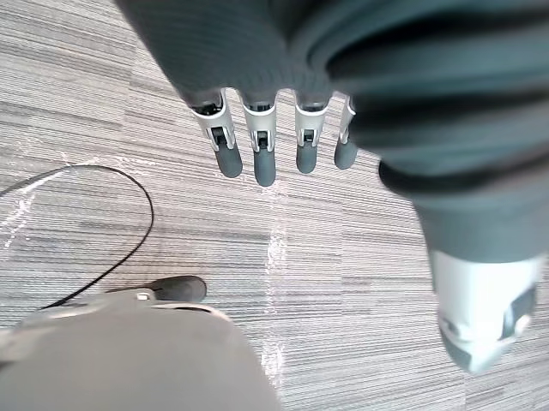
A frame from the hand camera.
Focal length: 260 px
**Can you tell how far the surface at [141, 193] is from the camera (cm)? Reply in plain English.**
The surface at [141, 193] sits 50.3cm from the camera.

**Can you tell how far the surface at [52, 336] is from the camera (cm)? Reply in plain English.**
The surface at [52, 336] sits 14.8cm from the camera.

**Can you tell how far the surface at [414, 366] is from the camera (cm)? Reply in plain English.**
The surface at [414, 366] sits 73.2cm from the camera.

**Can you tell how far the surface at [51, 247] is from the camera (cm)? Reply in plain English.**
The surface at [51, 247] sits 44.4cm from the camera.

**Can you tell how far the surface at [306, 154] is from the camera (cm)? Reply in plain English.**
The surface at [306, 154] sits 16.7cm from the camera.

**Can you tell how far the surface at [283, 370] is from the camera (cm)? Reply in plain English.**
The surface at [283, 370] sits 57.9cm from the camera.

